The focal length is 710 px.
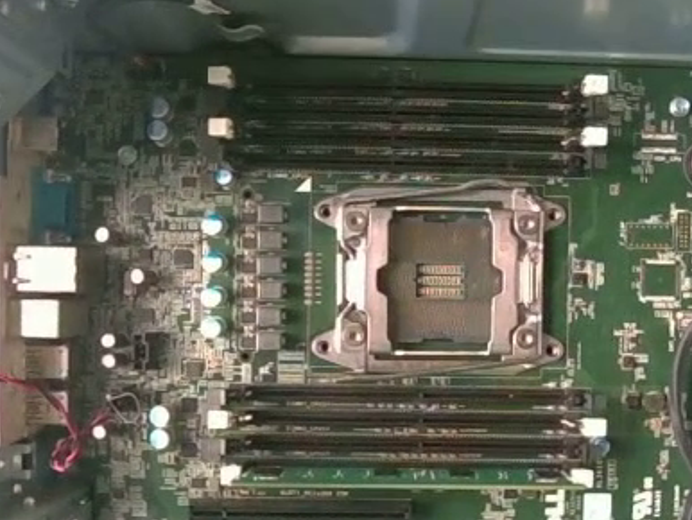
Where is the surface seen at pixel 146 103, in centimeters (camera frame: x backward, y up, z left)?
(-30.5, 6.4, 8.2)

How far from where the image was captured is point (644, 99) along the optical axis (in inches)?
11.50

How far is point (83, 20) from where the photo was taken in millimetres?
267

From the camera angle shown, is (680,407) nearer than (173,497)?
Yes

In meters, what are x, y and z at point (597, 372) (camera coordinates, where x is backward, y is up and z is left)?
(-0.285, -0.047, -0.105)

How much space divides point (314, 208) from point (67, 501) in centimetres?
15.2

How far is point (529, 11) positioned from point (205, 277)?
0.162 metres

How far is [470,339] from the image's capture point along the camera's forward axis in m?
0.287

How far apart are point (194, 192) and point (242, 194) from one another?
2.0 cm

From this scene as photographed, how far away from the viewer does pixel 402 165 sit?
0.966ft

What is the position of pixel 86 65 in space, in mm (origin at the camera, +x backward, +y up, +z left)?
(-309, 80, 107)

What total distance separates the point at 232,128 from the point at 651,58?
6.81 inches

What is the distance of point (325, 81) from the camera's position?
30.0cm

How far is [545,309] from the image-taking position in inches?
11.35

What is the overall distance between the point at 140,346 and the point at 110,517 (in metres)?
0.074

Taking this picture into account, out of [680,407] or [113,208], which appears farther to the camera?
[113,208]

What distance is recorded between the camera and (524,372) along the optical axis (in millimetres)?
287

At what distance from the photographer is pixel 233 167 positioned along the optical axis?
0.294 m

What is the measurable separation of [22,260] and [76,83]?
82mm

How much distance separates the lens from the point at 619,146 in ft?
0.955
